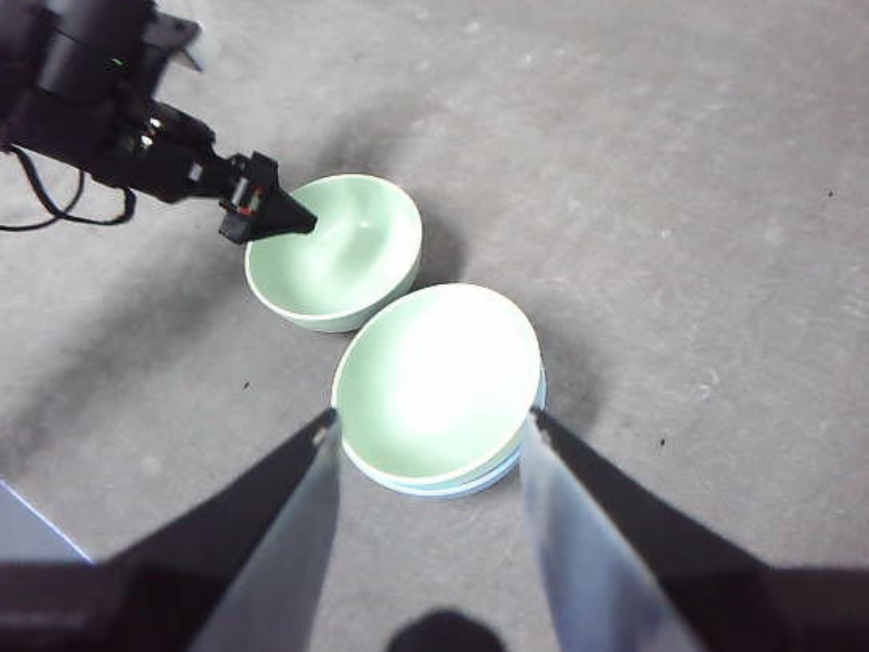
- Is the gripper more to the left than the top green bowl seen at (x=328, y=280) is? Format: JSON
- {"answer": false}
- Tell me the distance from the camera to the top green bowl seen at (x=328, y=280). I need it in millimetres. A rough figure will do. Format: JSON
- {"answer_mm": 574}
